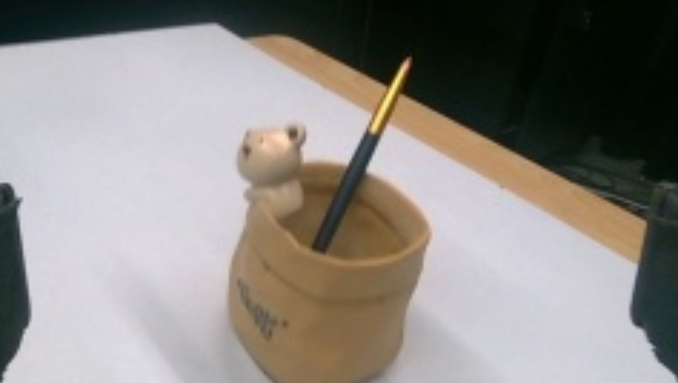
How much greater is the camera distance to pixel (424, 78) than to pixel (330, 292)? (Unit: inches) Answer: 60.3 inches
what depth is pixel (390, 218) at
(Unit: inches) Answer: 11.3 inches
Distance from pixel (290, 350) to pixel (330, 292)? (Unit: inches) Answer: 1.4 inches
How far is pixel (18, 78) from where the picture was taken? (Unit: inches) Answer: 19.5 inches
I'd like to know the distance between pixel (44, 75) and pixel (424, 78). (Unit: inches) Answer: 53.9 inches
